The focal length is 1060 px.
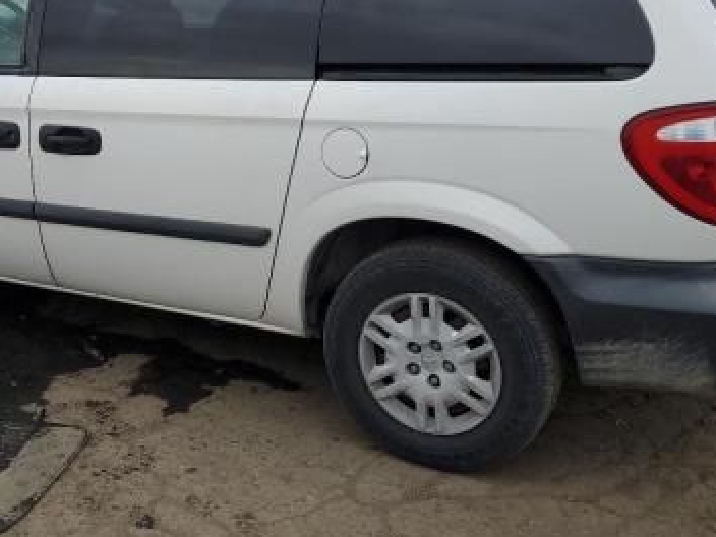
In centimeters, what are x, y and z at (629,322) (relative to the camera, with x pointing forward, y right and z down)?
(297, 74, 14)

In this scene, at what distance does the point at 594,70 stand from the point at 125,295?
185cm

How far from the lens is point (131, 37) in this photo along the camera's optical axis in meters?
3.48

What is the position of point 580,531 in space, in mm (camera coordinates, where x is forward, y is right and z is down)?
(3095, 623, 742)

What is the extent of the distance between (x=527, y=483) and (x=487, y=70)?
127cm

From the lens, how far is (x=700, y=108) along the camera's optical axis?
2783mm

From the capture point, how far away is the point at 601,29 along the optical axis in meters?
2.86

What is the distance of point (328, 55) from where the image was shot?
125 inches

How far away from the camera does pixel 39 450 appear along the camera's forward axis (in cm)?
341

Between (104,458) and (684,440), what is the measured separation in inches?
75.0

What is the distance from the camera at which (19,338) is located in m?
4.27

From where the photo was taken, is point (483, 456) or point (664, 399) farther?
point (664, 399)

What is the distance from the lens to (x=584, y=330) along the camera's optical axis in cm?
302

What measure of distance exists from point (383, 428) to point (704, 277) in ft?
3.52

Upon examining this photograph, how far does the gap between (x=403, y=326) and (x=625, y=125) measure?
0.89m

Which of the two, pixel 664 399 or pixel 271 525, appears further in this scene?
pixel 664 399

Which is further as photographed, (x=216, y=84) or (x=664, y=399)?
(x=664, y=399)

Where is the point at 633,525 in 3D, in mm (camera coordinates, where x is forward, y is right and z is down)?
(3135, 779, 731)

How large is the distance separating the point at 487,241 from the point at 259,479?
102 cm

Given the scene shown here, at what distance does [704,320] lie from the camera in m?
2.91

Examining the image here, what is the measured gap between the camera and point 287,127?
3.20m
